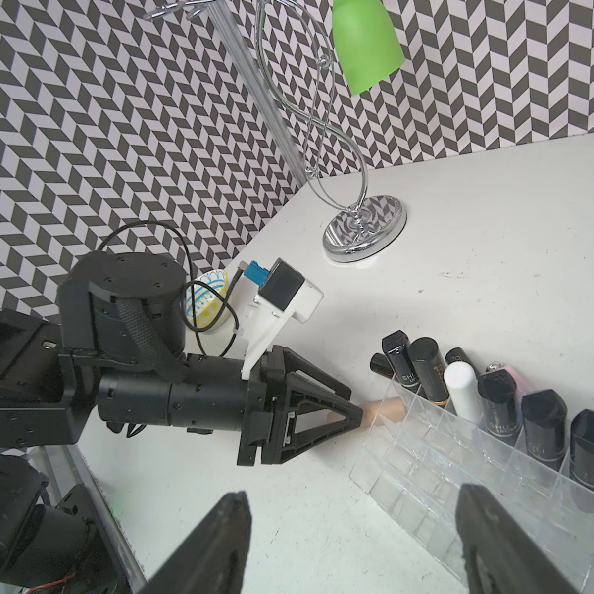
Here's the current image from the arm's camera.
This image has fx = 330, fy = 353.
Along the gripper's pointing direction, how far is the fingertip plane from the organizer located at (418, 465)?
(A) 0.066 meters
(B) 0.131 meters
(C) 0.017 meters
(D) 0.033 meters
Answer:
B
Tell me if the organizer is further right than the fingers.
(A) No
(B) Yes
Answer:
B
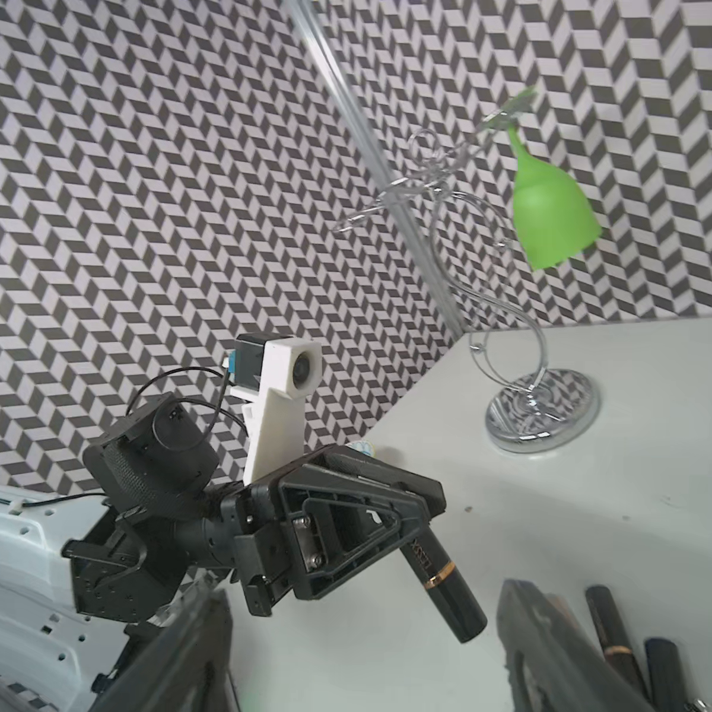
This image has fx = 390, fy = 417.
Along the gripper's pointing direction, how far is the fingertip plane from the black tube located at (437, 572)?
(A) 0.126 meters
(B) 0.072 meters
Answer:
B
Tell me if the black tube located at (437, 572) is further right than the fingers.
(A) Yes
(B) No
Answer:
A
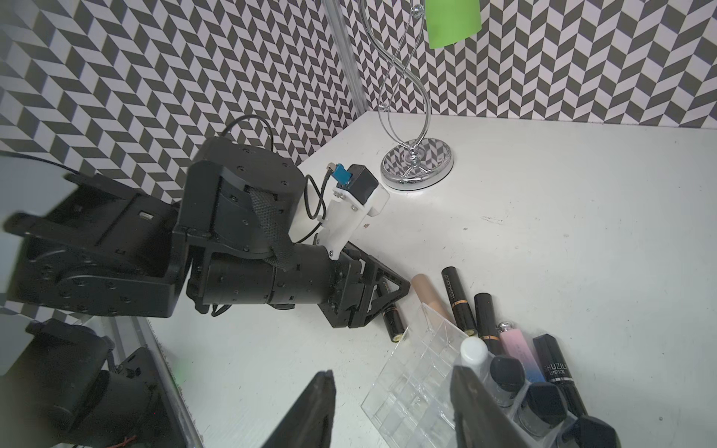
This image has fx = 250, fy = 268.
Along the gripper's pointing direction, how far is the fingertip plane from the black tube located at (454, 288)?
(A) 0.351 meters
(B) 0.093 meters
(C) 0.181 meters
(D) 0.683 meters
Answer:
C
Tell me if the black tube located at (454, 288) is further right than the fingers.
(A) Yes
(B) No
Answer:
A
